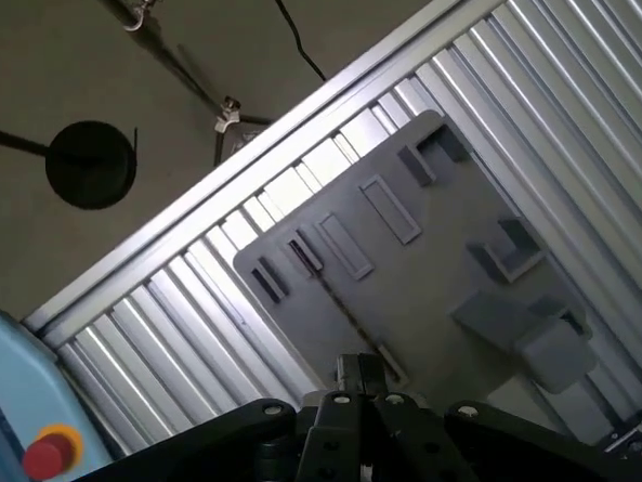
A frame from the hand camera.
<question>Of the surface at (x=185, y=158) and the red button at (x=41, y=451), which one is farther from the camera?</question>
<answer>the surface at (x=185, y=158)</answer>
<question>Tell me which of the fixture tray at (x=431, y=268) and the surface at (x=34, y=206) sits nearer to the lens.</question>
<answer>the fixture tray at (x=431, y=268)</answer>
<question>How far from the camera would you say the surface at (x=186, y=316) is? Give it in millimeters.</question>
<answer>roughly 355 millimeters</answer>
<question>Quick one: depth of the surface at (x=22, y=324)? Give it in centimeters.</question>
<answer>roughly 35.4 centimeters</answer>
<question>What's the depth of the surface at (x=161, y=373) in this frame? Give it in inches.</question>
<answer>roughly 14.0 inches</answer>
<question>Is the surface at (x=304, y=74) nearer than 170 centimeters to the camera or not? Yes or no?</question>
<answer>yes</answer>
